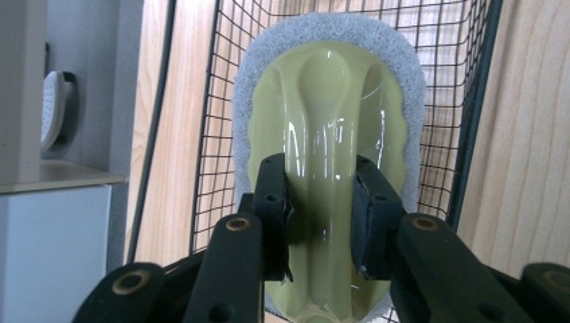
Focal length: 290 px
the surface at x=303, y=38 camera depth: 10 centimeters
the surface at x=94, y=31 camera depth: 133 centimeters
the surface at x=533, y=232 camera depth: 17 centimeters
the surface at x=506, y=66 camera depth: 17 centimeters
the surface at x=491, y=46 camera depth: 11 centimeters
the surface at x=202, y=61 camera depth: 29 centimeters
